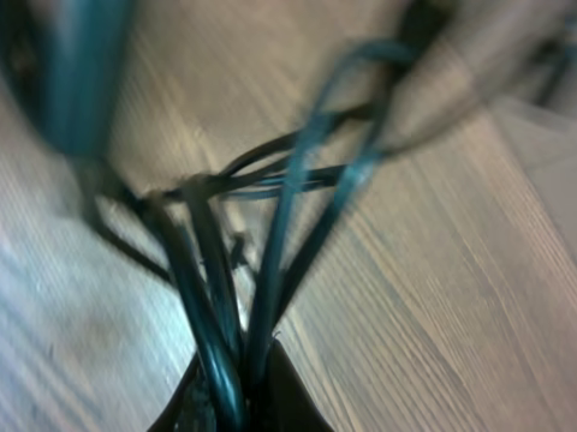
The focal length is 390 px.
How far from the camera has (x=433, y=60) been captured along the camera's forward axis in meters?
0.49

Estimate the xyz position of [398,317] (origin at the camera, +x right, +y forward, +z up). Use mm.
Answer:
(103, 379, -96)

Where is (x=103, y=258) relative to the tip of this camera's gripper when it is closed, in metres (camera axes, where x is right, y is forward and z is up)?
(-0.125, 0.178, 0.003)

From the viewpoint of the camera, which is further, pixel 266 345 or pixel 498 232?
pixel 498 232

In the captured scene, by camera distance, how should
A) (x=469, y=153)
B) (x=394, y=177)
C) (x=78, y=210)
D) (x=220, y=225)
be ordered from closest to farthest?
1. (x=78, y=210)
2. (x=220, y=225)
3. (x=394, y=177)
4. (x=469, y=153)

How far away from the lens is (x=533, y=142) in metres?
0.50

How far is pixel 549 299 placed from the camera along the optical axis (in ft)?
1.59

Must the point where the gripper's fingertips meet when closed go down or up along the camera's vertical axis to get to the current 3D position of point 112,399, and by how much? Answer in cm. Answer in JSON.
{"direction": "down", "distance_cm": 9.1}

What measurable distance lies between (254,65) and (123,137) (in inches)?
5.71

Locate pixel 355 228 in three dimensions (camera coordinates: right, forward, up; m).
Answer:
(0.063, 0.379, -0.012)

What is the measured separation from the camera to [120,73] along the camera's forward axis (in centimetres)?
30.7

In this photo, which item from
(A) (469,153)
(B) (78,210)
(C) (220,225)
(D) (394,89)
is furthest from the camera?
(A) (469,153)

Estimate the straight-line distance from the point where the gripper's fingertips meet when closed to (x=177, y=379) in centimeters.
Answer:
21.5

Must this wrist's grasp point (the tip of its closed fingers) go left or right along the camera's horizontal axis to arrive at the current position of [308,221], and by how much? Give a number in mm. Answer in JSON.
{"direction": "right", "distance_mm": 25}

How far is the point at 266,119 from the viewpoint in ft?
1.18

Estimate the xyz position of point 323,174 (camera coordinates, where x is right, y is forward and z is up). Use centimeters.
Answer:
(3.1, 36.1, 3.8)

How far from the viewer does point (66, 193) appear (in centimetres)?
27.0

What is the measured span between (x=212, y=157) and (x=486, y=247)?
0.32m

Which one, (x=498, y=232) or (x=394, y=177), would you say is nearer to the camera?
(x=394, y=177)

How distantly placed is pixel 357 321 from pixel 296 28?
11.66 inches

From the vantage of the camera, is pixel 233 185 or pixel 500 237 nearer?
pixel 233 185

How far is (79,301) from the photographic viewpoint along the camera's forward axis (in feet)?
0.85

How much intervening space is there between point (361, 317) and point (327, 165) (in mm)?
143

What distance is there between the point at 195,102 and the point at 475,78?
37.5cm

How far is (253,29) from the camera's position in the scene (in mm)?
376

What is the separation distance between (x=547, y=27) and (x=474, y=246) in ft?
0.82

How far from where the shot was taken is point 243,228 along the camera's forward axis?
32.1 centimetres
